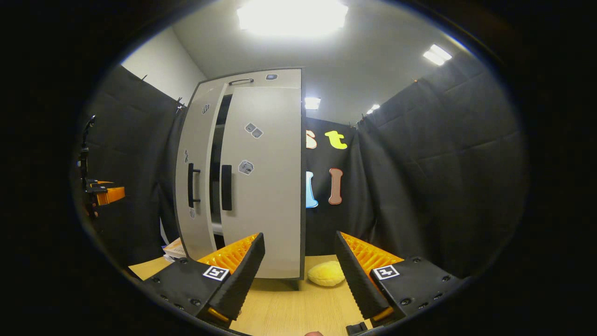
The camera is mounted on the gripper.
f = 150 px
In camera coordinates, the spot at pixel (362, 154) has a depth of 119.4cm.
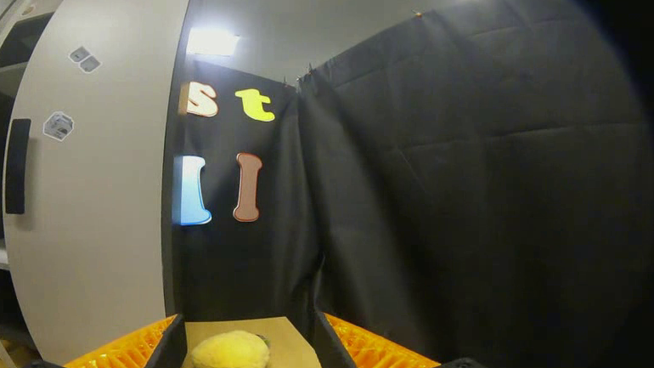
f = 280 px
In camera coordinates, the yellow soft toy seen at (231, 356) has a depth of 44.7cm.
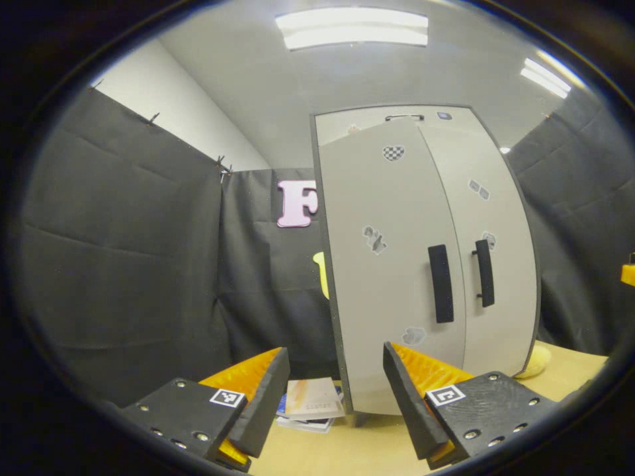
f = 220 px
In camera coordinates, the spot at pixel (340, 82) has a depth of 171.8cm.
